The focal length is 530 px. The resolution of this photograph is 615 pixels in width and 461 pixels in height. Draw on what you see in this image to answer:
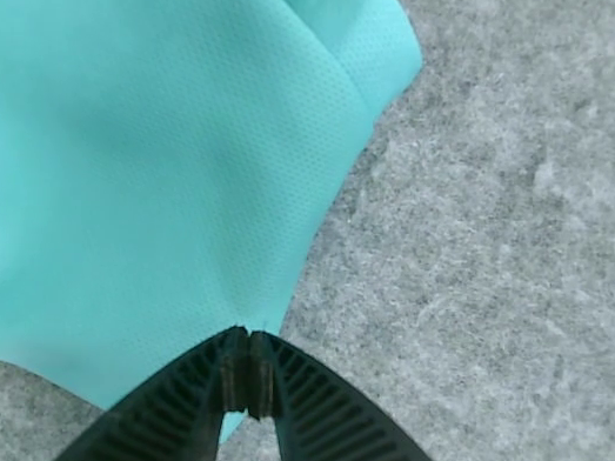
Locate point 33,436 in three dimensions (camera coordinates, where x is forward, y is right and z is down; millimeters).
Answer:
(168, -87, 65)

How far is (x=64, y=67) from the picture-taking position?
0.152m

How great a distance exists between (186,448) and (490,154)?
124 millimetres

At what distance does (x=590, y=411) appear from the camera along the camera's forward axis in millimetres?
164

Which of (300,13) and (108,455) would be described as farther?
(300,13)

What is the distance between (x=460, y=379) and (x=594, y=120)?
0.090 m

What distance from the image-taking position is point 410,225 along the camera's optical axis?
0.166 metres

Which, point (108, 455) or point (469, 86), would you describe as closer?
point (108, 455)

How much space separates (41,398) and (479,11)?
0.596 feet

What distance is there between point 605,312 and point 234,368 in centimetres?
12.0

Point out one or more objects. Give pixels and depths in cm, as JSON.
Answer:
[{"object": "teal shirt", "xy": [132, 161], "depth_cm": 15.3}]

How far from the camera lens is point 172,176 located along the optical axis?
15.1 cm

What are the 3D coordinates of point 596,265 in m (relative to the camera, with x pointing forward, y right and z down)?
(0.163, 0.090, 0.011)

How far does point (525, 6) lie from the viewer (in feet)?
0.534

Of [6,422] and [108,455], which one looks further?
[6,422]

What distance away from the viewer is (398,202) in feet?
0.544

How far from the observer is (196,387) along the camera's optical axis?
4.01 inches

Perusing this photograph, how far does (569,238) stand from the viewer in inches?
6.44
